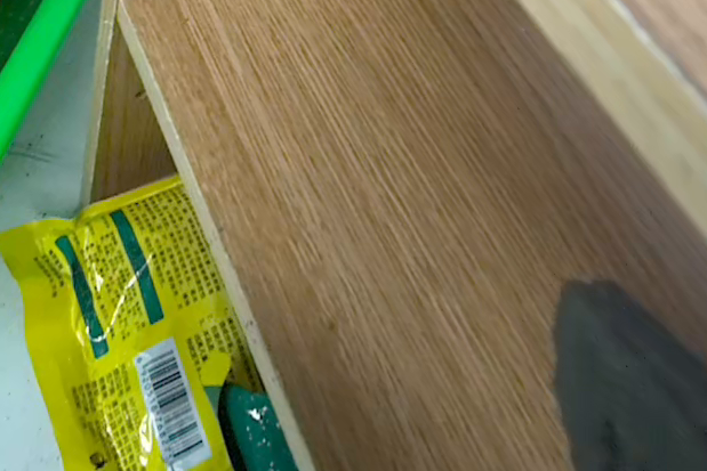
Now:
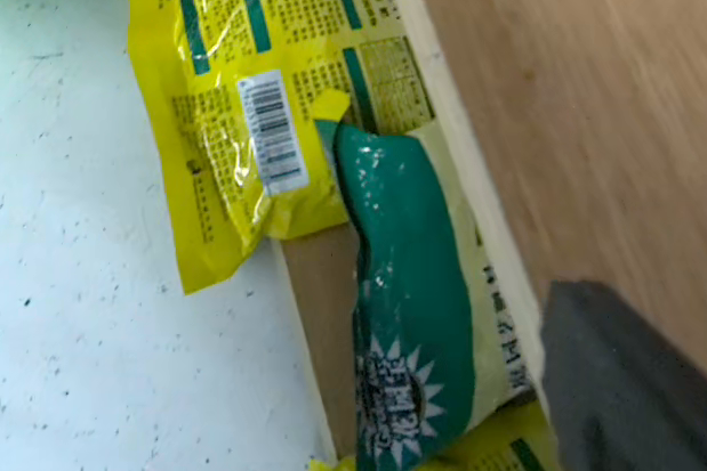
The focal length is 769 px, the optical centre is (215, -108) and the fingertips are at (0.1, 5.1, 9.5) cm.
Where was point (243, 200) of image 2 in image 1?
out of view
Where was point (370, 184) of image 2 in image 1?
[260, 448]
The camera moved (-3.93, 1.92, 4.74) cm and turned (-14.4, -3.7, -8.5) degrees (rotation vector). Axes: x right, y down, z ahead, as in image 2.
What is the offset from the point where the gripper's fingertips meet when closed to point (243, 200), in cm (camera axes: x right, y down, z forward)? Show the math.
Match in image 1: out of view, so can't triangulate
Depth ≈ 28.0 cm
Right of the camera ≈ 1.0 cm
Down from the camera ≈ 10.5 cm
From the fingertips = (right, down, depth) - fingertips = (1.0, 10.5, 28.0) - (0.1, 5.1, 9.5) = (0.9, 5.4, 18.5) cm
Would closing now pinch that exact spot? no
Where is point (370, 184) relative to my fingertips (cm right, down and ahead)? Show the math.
Match in image 1: (260, 448)
Lens distortion: small
Without the rotation = (260, 448) rotated by (14.4, 3.7, 8.5) degrees = (242, 200)
Parallax in x = 242 - 370 = -128 px
Pixels from centre = 242 - 215 = 27 px
Depth = (focal length × move right - pixels from centre × move ahead) / parallax = (769 × (-3.93) - 27 × 4.74) / (-128) = (-3022.17 - 127.98) / (-128) = -3150.15 / (-128) = 24.6 cm
Right of the camera ≈ 5.0 cm
Down from the camera ≈ 8.7 cm
From the fingertips = (right, down, depth) - fingertips = (5.0, 8.7, 24.6) - (0.1, 5.1, 9.5) = (4.9, 3.6, 15.1) cm
Would closing now pinch that exact spot? no
